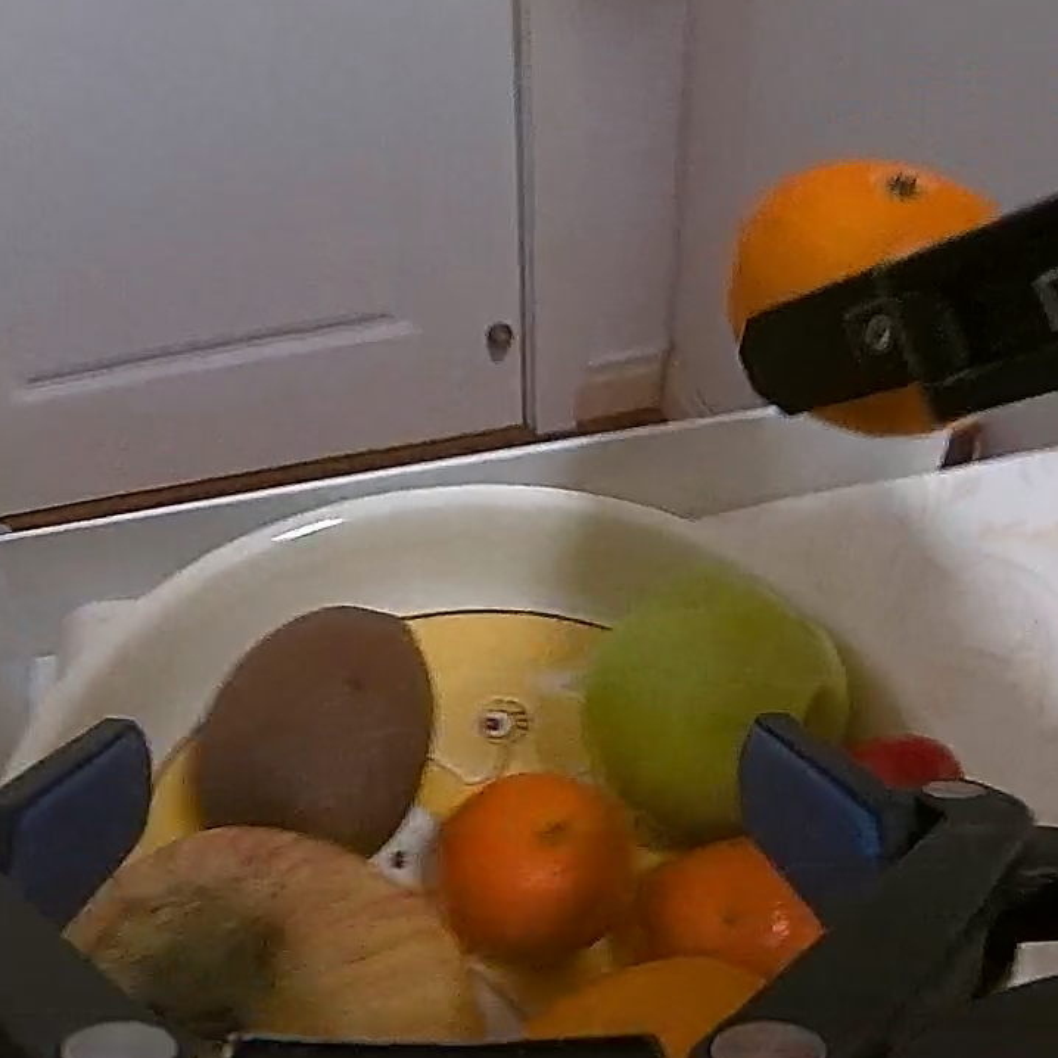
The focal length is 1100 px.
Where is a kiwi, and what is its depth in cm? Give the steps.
Location: (316, 737)
Endpoints: (213, 702), (428, 745)
Span in pixels = sqrt((428 - 213)^2 + (745 - 702)^2) = 219 px
Physical span: about 4.5 cm
Distance from the camera = focal length * physical span / span in pixels = 1100 * 4.5 / 219 = 22.6 cm
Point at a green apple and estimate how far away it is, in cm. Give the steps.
Location: (709, 657)
Endpoints: (611, 788), (801, 617)
Span in pixels = sqrt((801 - 611)^2 + (788 - 617)^2) = 256 px
Physical span: about 5.2 cm
Distance from the camera = focal length * physical span / span in pixels = 1100 * 5.2 / 256 = 22.3 cm
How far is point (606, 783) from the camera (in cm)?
21.7
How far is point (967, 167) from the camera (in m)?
0.686
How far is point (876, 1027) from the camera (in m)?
0.062
